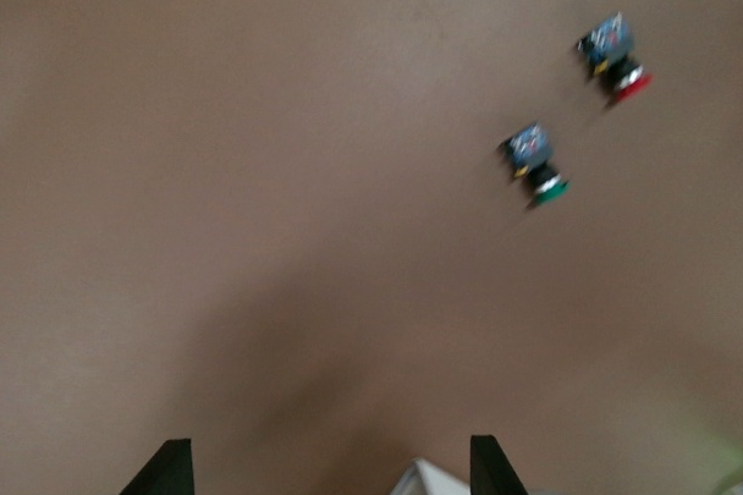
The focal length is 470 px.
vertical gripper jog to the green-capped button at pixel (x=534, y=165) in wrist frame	Up: 13.2 cm
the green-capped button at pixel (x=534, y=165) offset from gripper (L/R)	Right: 19.0 cm
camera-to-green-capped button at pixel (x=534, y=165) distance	48.5 cm
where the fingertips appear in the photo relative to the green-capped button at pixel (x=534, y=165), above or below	Below
